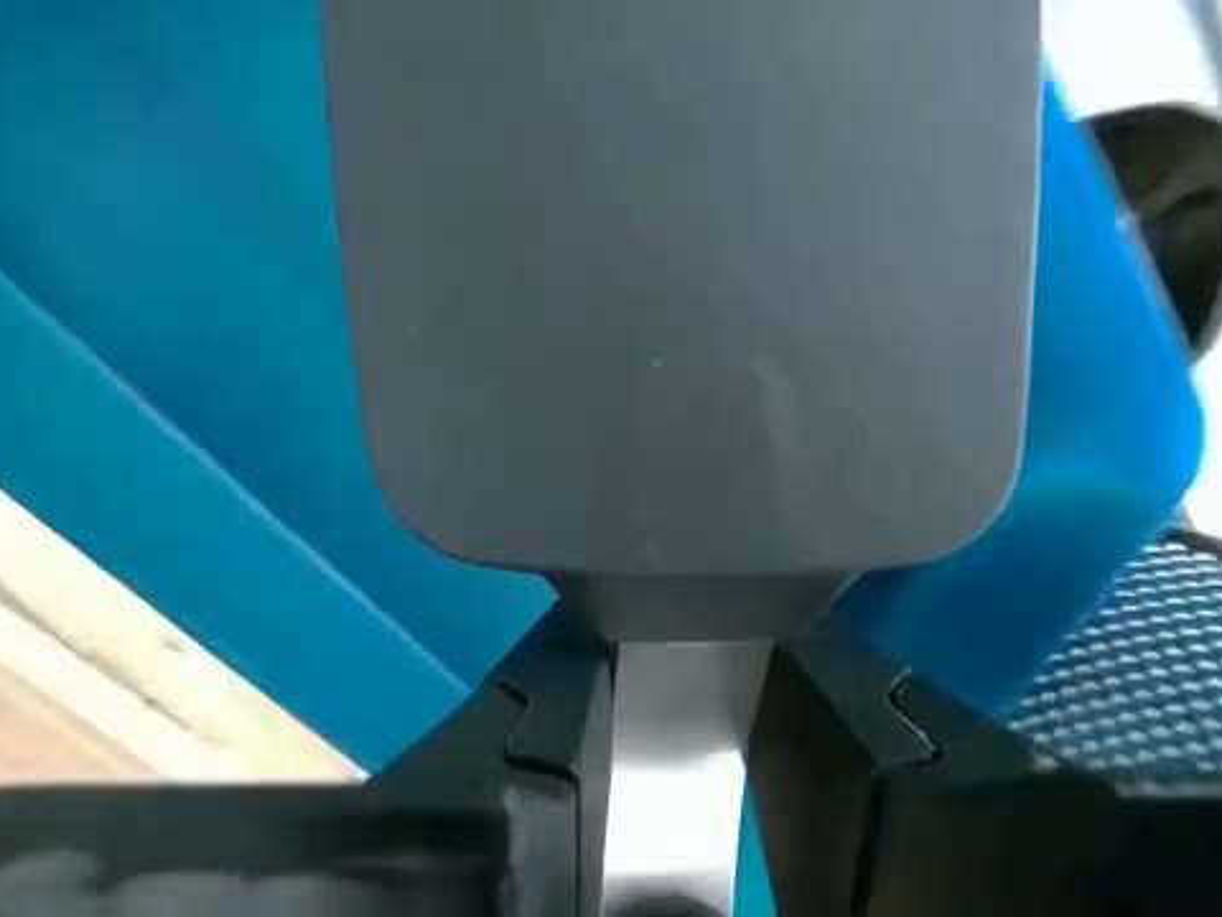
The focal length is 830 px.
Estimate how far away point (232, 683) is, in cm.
19.1
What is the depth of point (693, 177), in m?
0.07
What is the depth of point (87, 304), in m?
0.17
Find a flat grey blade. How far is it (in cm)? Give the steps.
Location: (678, 284)
Opposite edges: (350, 320), (1029, 320)
Span in pixels = 1029 - 350 = 679 px
Real span ≈ 5.6 cm
Distance = focal length * real span / span in pixels = 830 * 5.6 / 679 = 6.8 cm
